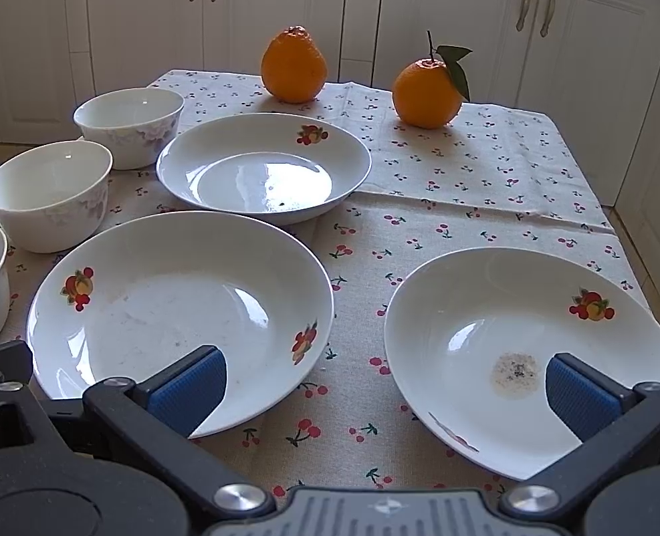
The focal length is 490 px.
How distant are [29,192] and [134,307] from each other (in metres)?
0.166

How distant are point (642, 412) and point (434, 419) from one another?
0.173m

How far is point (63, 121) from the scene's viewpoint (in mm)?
1419

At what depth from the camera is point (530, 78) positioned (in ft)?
3.718

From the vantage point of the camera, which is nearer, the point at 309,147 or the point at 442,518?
the point at 442,518

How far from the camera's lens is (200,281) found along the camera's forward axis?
32.8cm

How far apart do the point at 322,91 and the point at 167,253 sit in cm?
39.3

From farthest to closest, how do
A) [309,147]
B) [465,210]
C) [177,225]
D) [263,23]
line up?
[263,23]
[309,147]
[465,210]
[177,225]

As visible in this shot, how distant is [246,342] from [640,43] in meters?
1.255

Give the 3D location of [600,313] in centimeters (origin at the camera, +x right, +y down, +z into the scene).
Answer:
(18.2, 3.3, 30.4)

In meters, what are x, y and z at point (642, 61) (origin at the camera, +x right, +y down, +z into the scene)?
(0.798, -0.534, 1.026)

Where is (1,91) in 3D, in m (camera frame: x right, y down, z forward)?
(-1.157, -0.576, 1.374)

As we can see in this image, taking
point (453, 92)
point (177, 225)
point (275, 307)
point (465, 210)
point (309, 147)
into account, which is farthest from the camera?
point (453, 92)

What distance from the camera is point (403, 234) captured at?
15.58 inches

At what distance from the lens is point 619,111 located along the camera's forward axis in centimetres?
112.9

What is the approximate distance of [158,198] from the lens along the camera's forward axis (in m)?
0.417

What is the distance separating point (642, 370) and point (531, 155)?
342 mm

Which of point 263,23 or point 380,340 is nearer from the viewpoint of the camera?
point 380,340

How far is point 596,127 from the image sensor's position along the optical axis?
3.846ft

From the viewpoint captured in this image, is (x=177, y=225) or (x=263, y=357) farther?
(x=177, y=225)

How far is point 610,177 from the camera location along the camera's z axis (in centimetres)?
126.1

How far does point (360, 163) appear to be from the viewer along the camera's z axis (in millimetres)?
426

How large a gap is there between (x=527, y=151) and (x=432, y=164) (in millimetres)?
141
